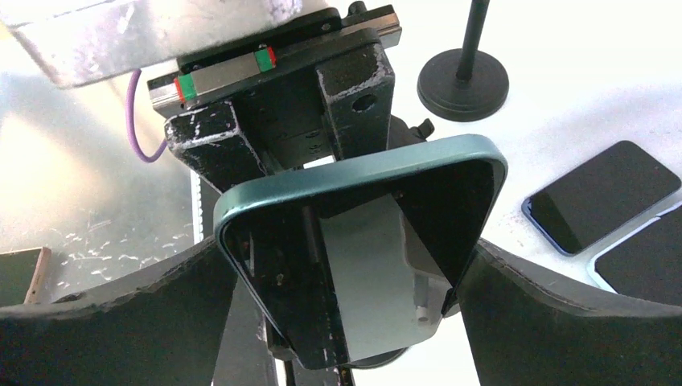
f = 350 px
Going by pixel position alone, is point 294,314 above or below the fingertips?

Below.

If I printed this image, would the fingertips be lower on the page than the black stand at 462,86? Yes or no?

Yes.

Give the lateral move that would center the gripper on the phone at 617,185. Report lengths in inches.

Right 11.1 inches.

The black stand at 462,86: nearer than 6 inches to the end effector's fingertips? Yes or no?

No.

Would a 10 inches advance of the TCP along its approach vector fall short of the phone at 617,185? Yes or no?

No.

